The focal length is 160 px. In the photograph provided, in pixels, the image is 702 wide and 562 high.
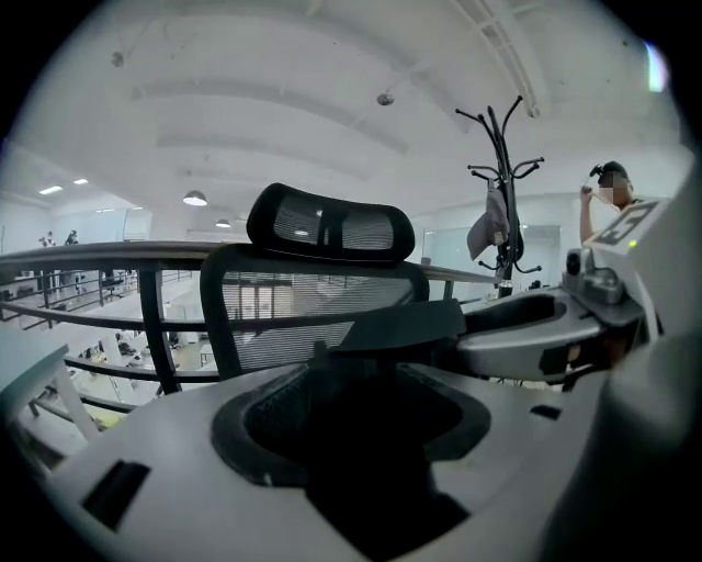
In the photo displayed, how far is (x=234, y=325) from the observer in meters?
0.265

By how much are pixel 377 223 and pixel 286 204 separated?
210 mm

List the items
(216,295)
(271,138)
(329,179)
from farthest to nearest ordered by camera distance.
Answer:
(329,179) > (271,138) > (216,295)

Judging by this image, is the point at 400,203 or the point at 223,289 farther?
the point at 400,203

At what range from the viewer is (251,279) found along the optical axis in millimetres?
285

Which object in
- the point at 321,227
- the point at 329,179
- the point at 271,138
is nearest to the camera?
the point at 321,227

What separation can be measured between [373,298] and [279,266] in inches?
8.90

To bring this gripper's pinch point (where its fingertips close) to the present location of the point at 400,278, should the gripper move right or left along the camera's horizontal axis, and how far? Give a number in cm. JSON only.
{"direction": "right", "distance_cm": 11.6}

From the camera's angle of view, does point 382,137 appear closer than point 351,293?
No

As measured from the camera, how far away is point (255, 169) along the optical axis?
3142 mm

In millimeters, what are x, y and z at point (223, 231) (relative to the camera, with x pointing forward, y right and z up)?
(4791, -4564, 1746)

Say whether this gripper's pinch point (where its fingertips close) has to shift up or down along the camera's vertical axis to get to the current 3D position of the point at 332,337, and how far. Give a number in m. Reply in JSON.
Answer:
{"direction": "down", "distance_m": 0.072}

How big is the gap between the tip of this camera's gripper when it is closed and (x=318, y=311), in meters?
0.251

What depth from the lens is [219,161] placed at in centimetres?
262.8

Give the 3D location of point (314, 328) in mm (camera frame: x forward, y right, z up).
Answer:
(340, -84, -102)

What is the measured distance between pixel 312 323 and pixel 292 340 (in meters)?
0.055

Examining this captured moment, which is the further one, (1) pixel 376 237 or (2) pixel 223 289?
(1) pixel 376 237

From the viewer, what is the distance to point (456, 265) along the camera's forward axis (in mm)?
3415

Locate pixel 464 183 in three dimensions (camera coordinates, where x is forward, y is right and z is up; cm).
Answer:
(222.9, 185.5, 162.4)

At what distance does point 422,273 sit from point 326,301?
0.270m

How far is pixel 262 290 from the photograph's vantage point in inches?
11.67

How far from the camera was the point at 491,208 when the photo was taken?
0.401 m

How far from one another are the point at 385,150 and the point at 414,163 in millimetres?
658

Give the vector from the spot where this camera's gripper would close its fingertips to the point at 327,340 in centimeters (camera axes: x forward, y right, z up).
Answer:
(23.6, -6.5, -7.8)

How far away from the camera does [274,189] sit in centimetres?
27.4

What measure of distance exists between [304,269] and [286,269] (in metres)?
0.035

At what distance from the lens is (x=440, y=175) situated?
2525 millimetres
